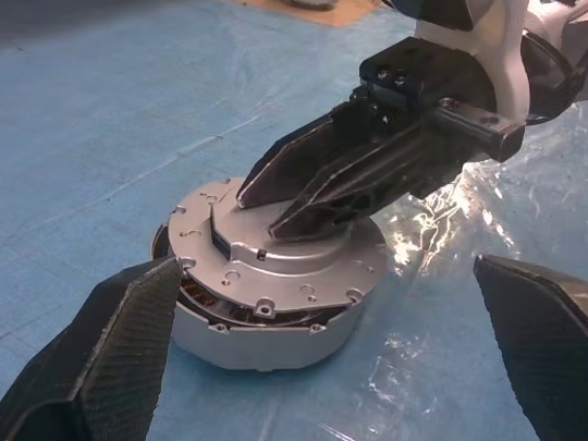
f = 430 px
Operator: If you measured straight from the lid at (x=271, y=247) to the motor housing at (x=259, y=333) with a ruler, what would you get?
Robot: The distance separating the lid at (x=271, y=247) and the motor housing at (x=259, y=333) is roughly 32 mm.
Operator: How far back from the lens is the spot at pixel (x=369, y=341)?
Robot: In camera coordinates, the spot at pixel (x=369, y=341) has a depth of 192 mm.
Operator: Could you estimate how far the lid at (x=271, y=247) is from the camera?
Robot: Relative to the camera, the lid at (x=271, y=247) sits at a depth of 158 mm.
